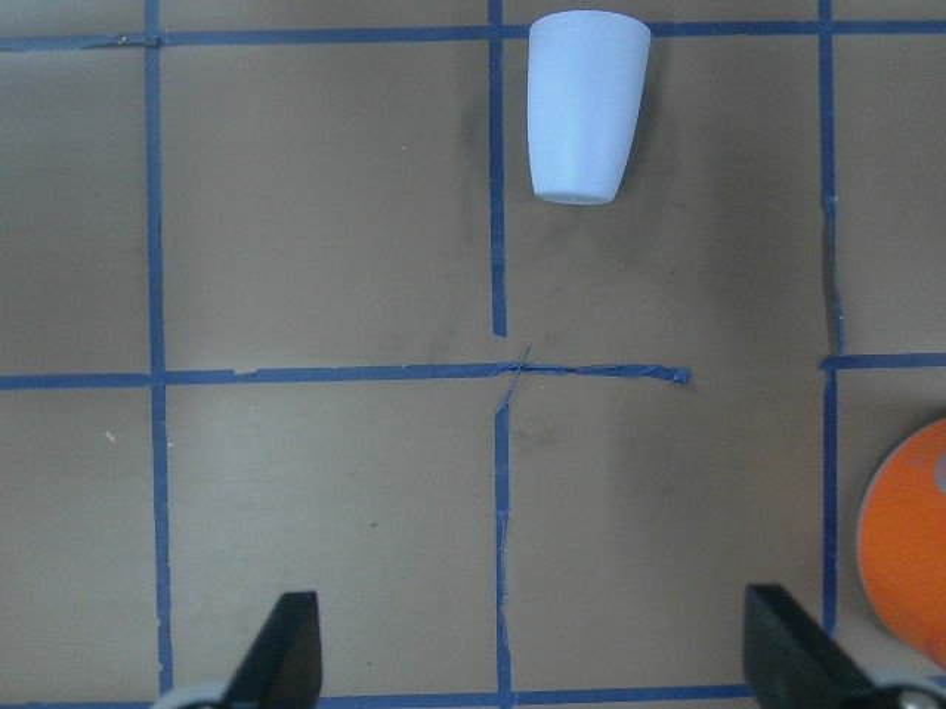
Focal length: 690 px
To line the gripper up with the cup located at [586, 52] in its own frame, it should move 2.0 inches right and 8.4 inches up.
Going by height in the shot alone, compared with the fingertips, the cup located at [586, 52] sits higher.
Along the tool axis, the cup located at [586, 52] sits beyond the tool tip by 10.7 inches.
